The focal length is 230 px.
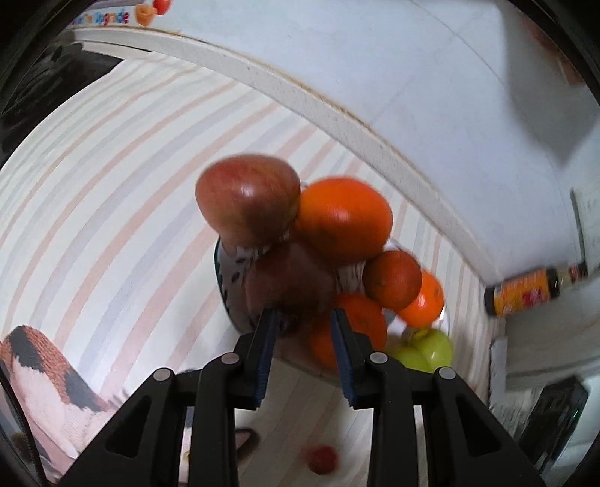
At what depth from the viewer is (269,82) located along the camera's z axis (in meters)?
0.26

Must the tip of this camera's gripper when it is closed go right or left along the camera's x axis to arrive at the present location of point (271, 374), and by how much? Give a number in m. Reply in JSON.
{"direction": "left", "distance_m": 0.025}

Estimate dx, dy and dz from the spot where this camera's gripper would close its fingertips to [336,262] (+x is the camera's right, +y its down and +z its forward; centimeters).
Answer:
(2.7, -2.9, 4.6)

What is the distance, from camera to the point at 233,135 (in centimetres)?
23.4

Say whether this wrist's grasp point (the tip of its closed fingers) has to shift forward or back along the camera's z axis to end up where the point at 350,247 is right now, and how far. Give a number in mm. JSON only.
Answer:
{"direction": "forward", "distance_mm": 36}

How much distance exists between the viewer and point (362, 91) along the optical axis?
0.23 m

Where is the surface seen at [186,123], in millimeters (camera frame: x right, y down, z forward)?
(-136, -155, 214)

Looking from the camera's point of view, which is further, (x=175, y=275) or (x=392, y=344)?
(x=392, y=344)

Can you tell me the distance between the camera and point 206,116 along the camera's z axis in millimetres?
228

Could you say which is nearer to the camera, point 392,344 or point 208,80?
point 392,344

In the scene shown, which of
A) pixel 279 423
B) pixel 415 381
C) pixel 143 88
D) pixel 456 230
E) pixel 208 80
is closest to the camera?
pixel 415 381

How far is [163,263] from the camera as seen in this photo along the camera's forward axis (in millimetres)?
166

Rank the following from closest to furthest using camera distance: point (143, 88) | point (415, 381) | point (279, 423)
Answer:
point (415, 381), point (279, 423), point (143, 88)

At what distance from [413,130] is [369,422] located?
13.96 inches

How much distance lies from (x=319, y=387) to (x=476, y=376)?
0.34 metres

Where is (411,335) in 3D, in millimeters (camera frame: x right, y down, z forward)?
(112, 82, 204)

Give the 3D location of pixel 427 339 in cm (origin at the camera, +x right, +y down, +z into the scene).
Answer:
(12.1, 8.2, 18.7)

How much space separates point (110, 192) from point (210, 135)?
127mm

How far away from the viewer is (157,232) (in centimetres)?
17.0

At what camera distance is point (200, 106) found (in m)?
0.23

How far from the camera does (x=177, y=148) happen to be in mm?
201

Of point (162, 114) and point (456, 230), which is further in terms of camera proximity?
point (456, 230)

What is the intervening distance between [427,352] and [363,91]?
309mm

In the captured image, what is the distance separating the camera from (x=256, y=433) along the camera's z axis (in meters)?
0.15

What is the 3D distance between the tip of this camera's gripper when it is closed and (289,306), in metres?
0.008

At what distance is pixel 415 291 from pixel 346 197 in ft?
0.32

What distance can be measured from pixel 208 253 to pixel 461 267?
15.70 inches
